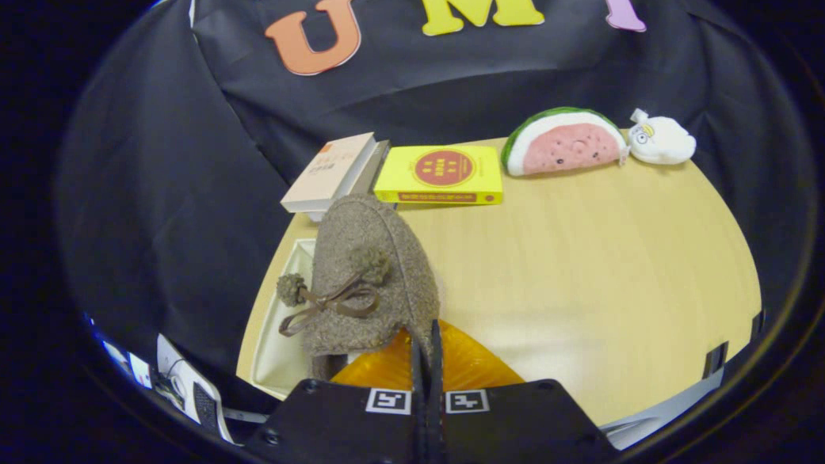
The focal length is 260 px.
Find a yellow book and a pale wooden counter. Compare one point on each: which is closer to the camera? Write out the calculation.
Yellow book: pixel (442, 174), depth ~ 54.6 cm
Pale wooden counter: pixel (597, 277), depth ~ 34.7 cm
Comparison: 34.7 < 54.6
Closer: pale wooden counter
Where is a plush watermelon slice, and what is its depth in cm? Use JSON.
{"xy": [563, 142], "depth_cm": 48.5}
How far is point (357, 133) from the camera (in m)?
0.837
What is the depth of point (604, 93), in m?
0.646
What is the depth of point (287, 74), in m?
0.652
